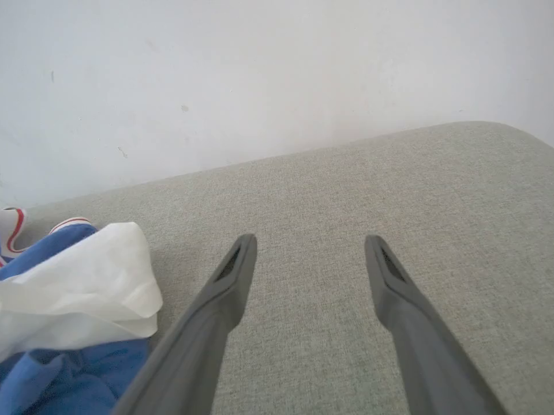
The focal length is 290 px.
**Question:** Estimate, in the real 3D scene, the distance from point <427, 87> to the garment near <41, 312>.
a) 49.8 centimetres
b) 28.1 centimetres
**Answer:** a

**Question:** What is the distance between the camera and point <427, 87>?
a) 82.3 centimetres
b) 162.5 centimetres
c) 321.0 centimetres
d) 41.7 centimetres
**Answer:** d

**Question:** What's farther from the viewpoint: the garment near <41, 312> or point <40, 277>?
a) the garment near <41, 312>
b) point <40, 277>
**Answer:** b

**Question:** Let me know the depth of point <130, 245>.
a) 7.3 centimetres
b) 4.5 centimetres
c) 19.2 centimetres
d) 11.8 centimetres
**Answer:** c

